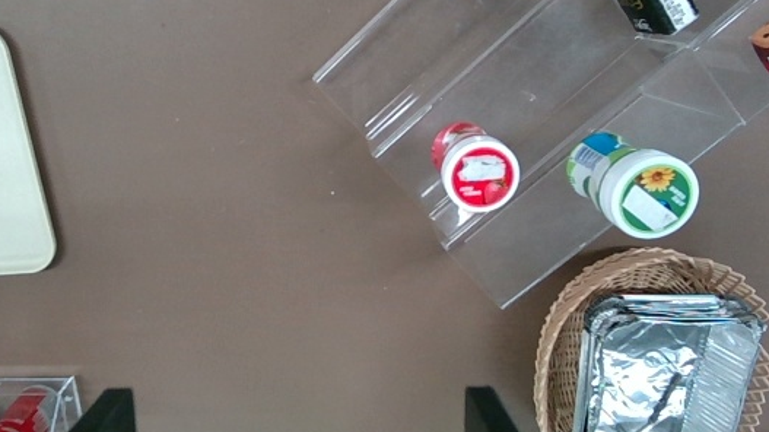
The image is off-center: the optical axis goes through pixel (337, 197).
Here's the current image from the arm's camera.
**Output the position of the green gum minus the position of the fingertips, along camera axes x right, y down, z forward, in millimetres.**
193, -61, 187

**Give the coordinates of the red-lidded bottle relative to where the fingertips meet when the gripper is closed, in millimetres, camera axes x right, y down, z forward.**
109, -75, 248

